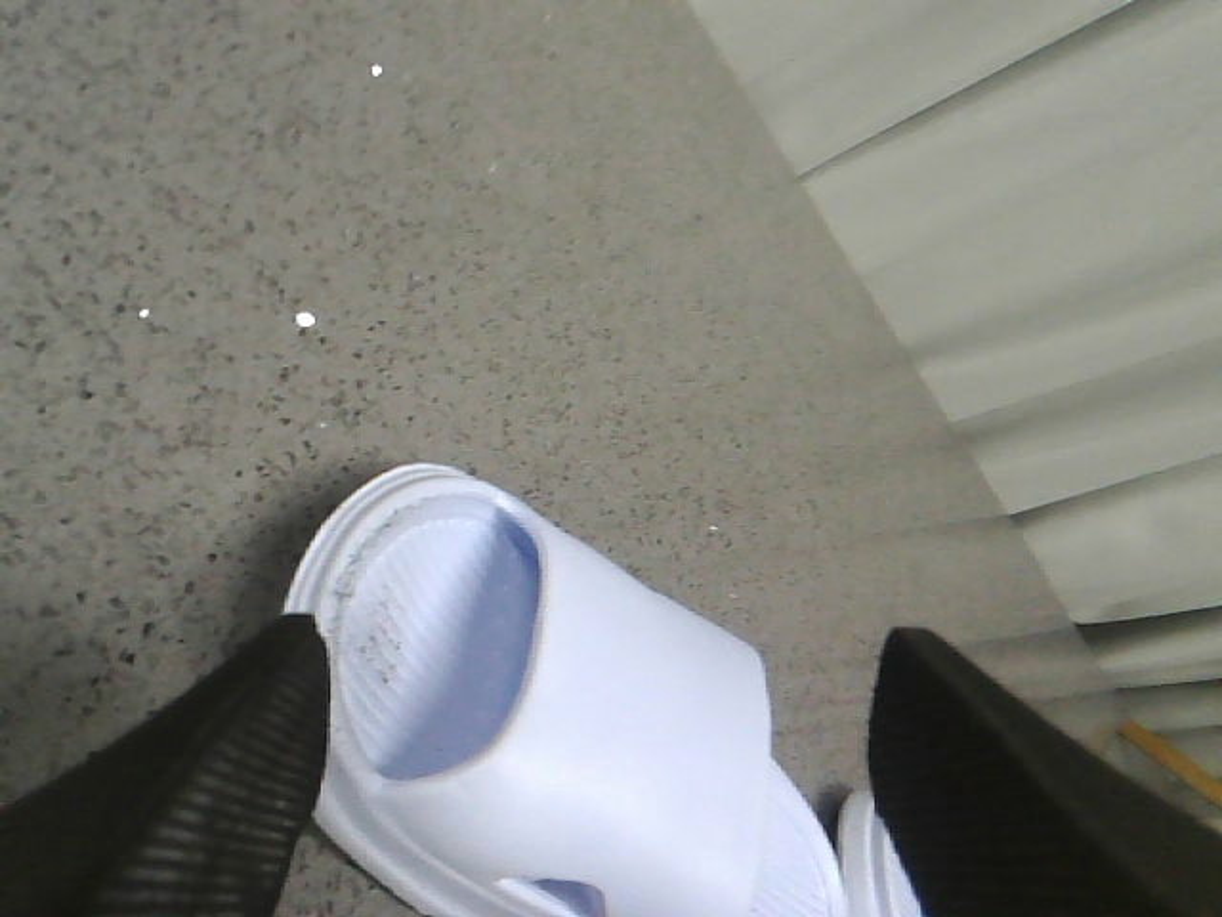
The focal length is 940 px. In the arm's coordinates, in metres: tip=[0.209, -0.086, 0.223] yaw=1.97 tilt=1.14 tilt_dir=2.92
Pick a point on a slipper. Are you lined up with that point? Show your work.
Slipper: at (548, 746)
Spot straight below the gripper: (123, 754)
Error right in the image: about 0.064 m
Error up in the image: about 0.005 m
Image right, in the arm's axes = (cos(yaw), sin(yaw)) = (cos(1.97), sin(1.97)) = (-0.389, 0.921)
Image up, in the arm's axes = (-sin(yaw), cos(yaw)) = (-0.921, -0.389)
Move = error right * image right + error up * image up = 0.064 * (-0.389, 0.921) + 0.005 * (-0.921, -0.389) = (-0.030, 0.057) m
Goal = tip + move = (0.209, -0.086) + (-0.030, 0.057) = (0.179, -0.029) m
Length of the move = sqrt((-0.030)^2 + 0.057^2) = 0.064 m
Lined up (within 0.02 m)? 0.064 >= 0.02, so no
